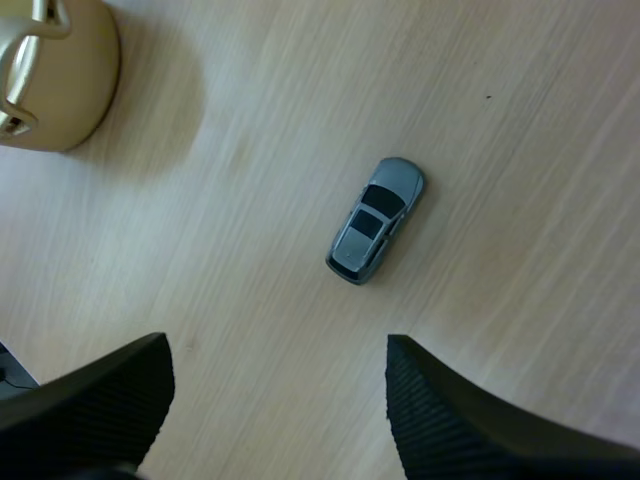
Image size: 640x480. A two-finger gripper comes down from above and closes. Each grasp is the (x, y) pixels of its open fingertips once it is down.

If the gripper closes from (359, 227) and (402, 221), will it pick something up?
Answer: No

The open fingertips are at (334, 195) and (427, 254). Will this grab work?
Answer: Yes

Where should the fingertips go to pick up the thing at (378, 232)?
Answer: [[343, 201], [419, 245]]

